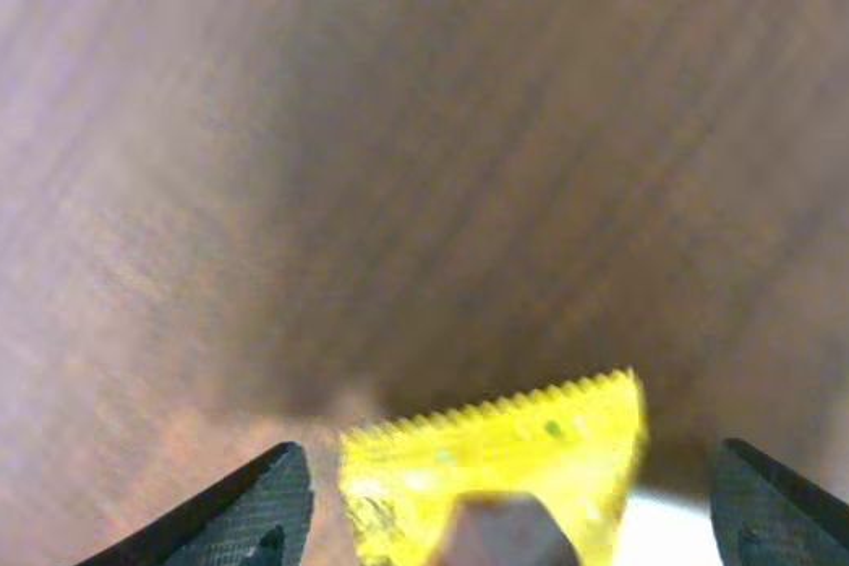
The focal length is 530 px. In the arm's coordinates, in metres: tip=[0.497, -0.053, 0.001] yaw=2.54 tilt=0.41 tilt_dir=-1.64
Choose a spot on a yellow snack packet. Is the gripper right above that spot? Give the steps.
Yellow snack packet: pixel (525, 430)
Where the gripper would land: (502, 482)
Gap right in the picture ≈ 0.004 m
Gap up in the picture ≈ 0.010 m
Picture right, in the arm's axes = (cos(yaw), sin(yaw)) = (cos(2.54), sin(2.54)) = (-0.824, 0.566)
Picture up, in the arm's axes = (-sin(yaw), cos(yaw)) = (-0.566, -0.824)
Move = gap right * picture right + gap up * picture up = 0.004 * (-0.824, 0.566) + 0.010 * (-0.566, -0.824) = (-0.009, -0.006) m
New position = tip + move = (0.497, -0.053) + (-0.009, -0.006) = (0.488, -0.059) m
Distance to move = sqrt((-0.009)^2 + (-0.006)^2) = 0.011 m
Lined up (within 0.02 m)? 0.011 < 0.02, so yes
